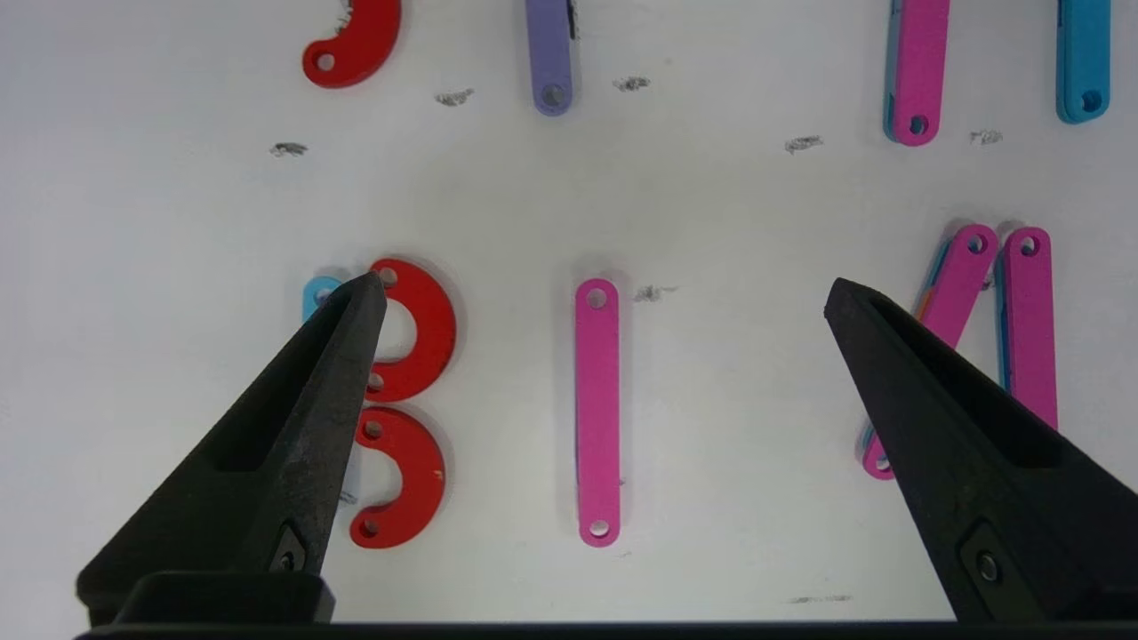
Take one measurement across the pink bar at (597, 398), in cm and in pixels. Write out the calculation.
Real size ≈ 13.0 cm
Endpoints: (597, 279), (598, 547)
Size in pixels = √((598 - 597)² + (547 - 279)²) = 268 px
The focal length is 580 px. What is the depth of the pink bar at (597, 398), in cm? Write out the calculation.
Depth = focal length · real size / size in pixels = 580 · 13.0 / 268 = 28.1 cm
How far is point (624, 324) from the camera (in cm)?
27.8
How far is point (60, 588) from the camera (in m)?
0.285
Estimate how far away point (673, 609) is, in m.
0.296
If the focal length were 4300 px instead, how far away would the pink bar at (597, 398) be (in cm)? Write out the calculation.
Depth = focal length · real size / size in pixels = 4300 · 13.0 / 268 = 208.6 cm
